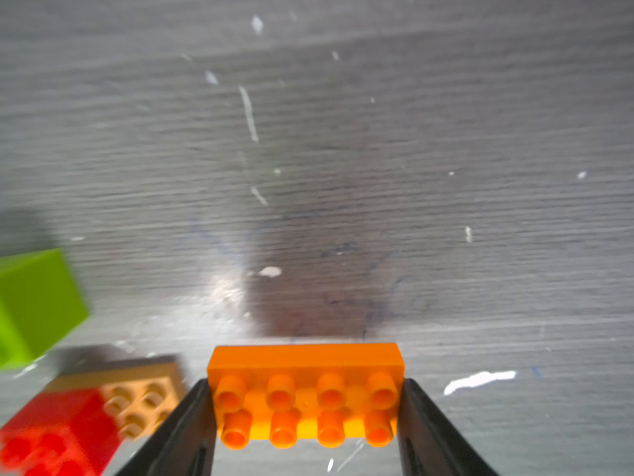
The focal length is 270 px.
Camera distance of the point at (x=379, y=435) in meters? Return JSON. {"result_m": 0.085}
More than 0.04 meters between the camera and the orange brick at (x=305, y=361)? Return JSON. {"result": true}
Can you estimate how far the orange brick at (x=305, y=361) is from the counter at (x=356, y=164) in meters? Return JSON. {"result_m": 0.064}
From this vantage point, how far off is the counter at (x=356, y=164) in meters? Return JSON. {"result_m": 0.095}
